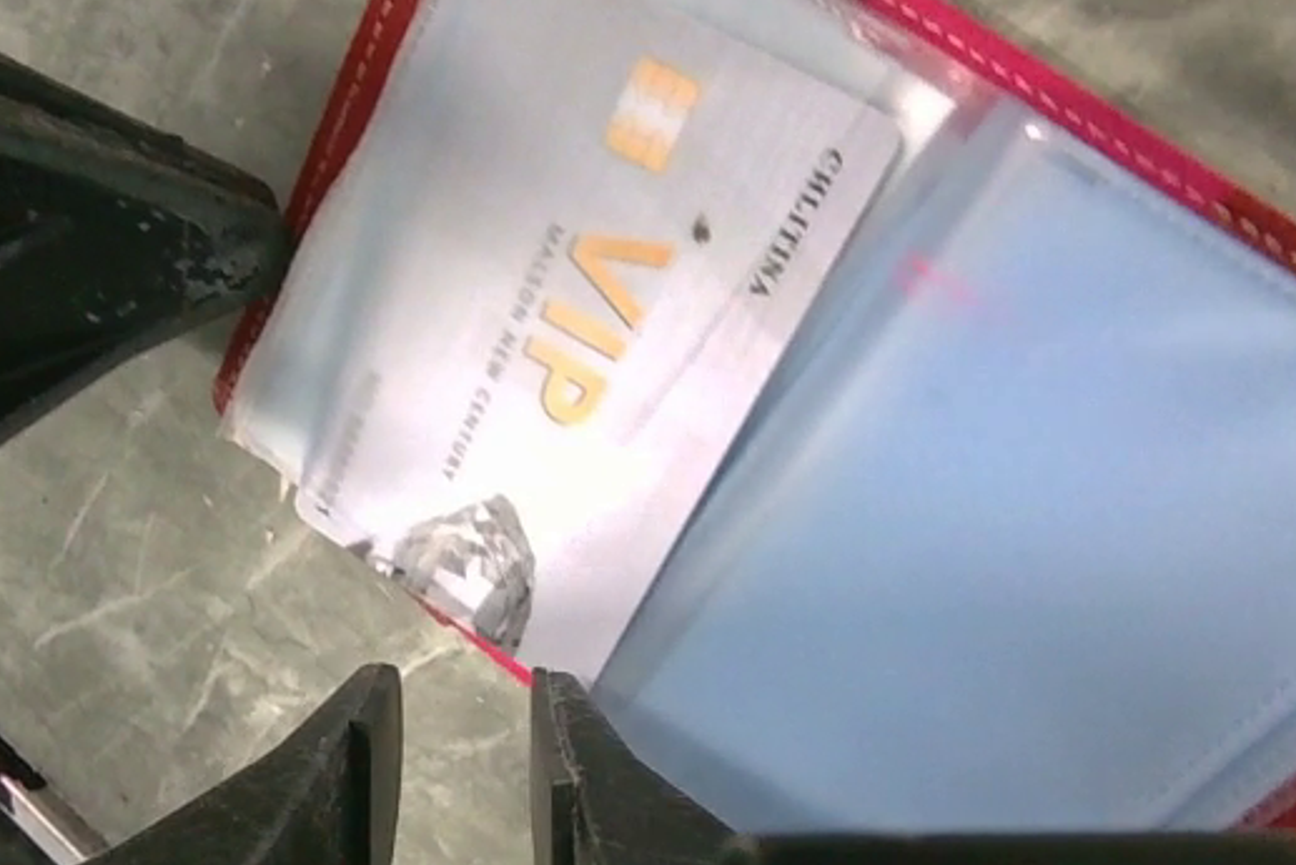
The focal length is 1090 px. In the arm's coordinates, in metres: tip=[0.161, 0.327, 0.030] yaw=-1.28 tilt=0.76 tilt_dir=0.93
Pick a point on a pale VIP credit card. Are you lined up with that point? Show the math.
Pale VIP credit card: at (653, 171)
Spot straight below the gripper: (517, 662)
Error right in the image ≈ 0.019 m
Error up in the image ≈ 0.068 m
Image right, in the arm's axes = (cos(yaw), sin(yaw)) = (cos(-1.28), sin(-1.28)) = (0.287, -0.958)
Image up, in the arm's axes = (-sin(yaw), cos(yaw)) = (0.958, 0.287)
Move = error right × image right + error up × image up = 0.019 × (0.287, -0.958) + 0.068 × (0.958, 0.287) = (0.071, 0.001) m
Goal = tip + move = (0.161, 0.327) + (0.071, 0.001) = (0.232, 0.328) m
Distance to move = √(0.071² + 0.001²) = 0.071 m
Lined up (within 0.02 m)? 0.071 ≥ 0.02, so no
